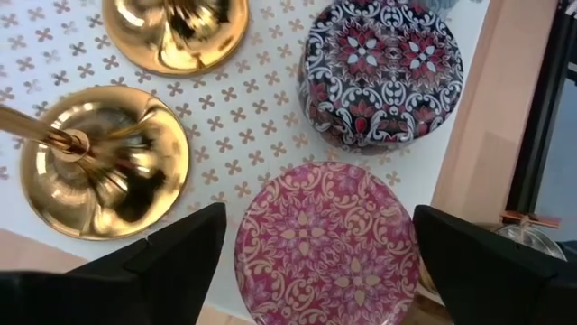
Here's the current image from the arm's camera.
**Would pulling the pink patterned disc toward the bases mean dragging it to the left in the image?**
yes

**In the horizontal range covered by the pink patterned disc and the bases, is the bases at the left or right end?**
left

